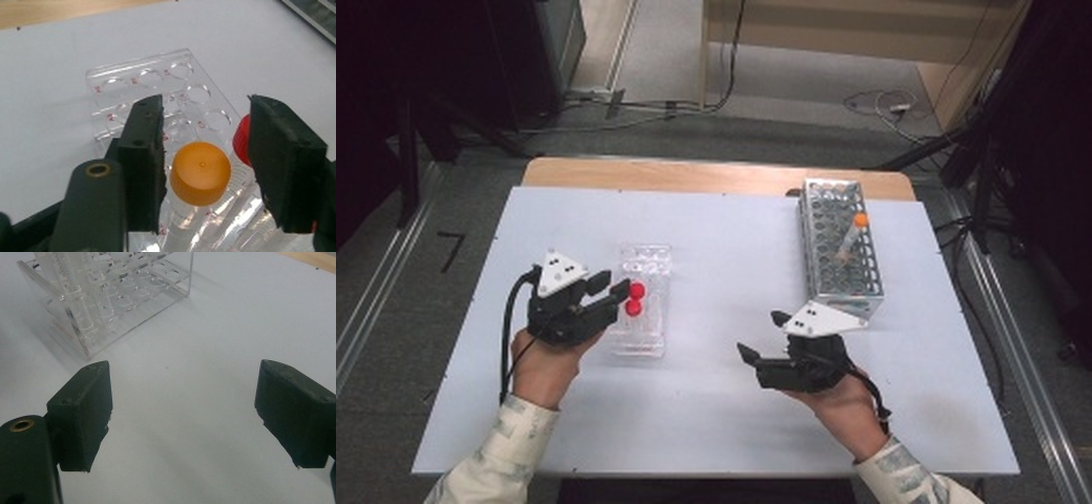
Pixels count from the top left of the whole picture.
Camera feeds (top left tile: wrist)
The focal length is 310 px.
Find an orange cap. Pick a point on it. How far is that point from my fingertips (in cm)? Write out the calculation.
Where the fingertips would meet: pixel (202, 122), depth ≈ 11.2 cm
Orange cap: pixel (200, 173), depth ≈ 10.6 cm
Forward = object depth - fingertip depth = 10.6 - 11.2 = -0.6 cm
Right of the fingertips ≈ -0.1 cm
Down from the fingertips ≈ 1.7 cm
Distance = sqrt(forward^2 + right^2 + down^2) = sqrt((-0.6)^2 + (-0.1)^2 + 1.7^2) = 1.8 cm
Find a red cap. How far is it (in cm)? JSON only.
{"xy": [241, 141], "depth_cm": 10.0}
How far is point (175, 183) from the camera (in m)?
0.109
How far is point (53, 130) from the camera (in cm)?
25.7
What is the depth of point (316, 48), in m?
0.374
